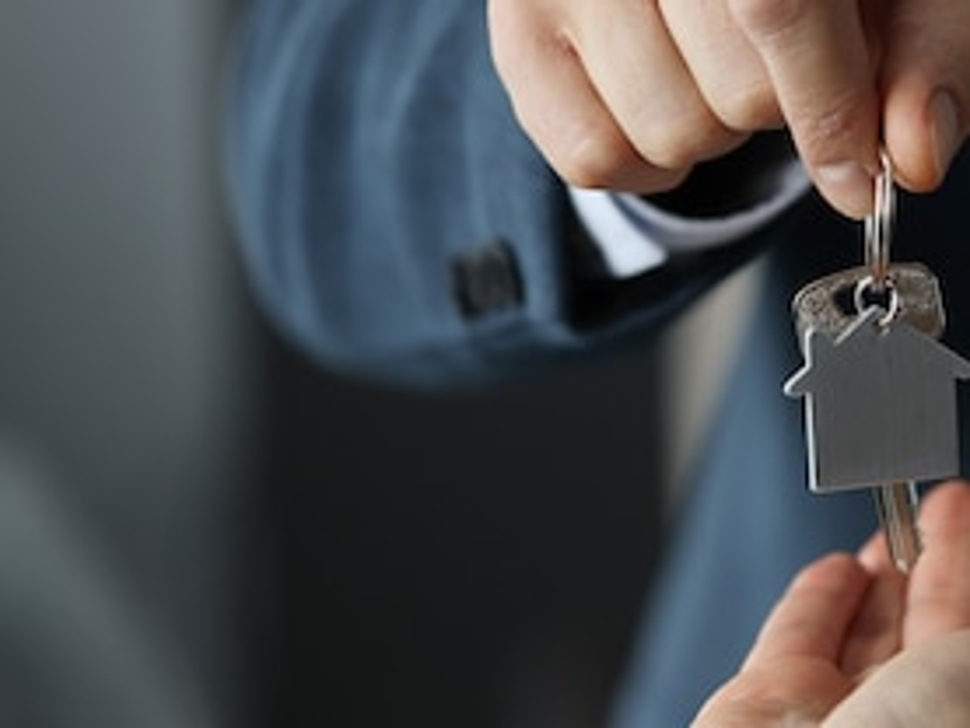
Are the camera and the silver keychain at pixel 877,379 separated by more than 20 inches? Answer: Yes
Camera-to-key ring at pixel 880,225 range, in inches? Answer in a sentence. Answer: It's about 32.6 inches away.
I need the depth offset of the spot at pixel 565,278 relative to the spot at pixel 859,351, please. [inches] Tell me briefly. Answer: Around 9.6 inches deeper.
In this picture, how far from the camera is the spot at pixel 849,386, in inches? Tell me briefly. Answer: Approximately 32.2 inches.
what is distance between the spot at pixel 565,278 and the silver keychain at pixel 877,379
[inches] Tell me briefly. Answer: 10.2 inches or so.
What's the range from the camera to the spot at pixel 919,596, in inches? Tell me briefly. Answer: Approximately 36.0 inches.
